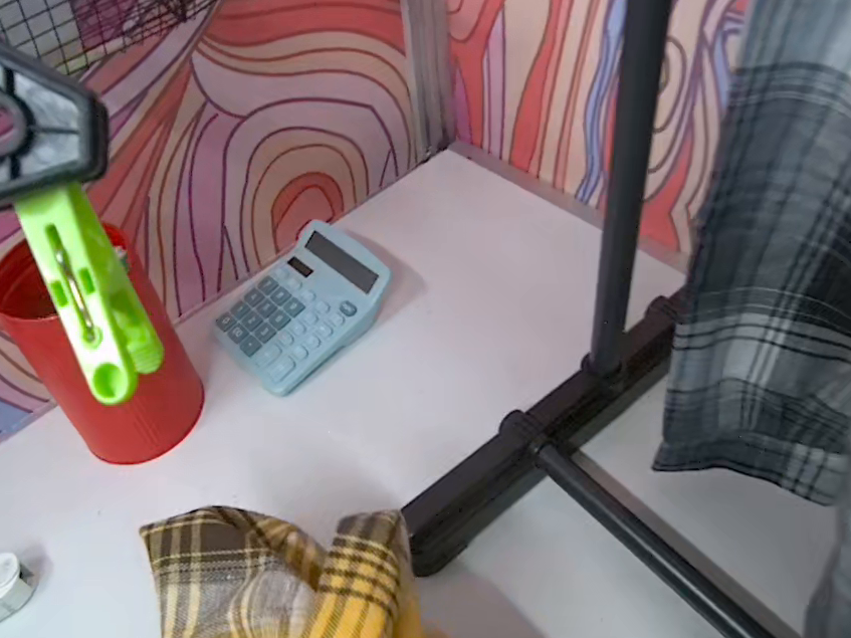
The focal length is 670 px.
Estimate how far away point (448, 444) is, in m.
0.524
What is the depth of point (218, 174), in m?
0.676
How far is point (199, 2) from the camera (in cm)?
57.4
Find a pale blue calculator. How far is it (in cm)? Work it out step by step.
Pixel: (304, 306)
Edge pixels: (242, 365), (369, 249)
Apparent size = √((369 − 242)² + (365 − 249)²) = 172 px
Real size ≈ 15.0 cm
Depth = focal length × real size ÷ apparent size = 670 × 15.0 ÷ 172 = 58.4 cm
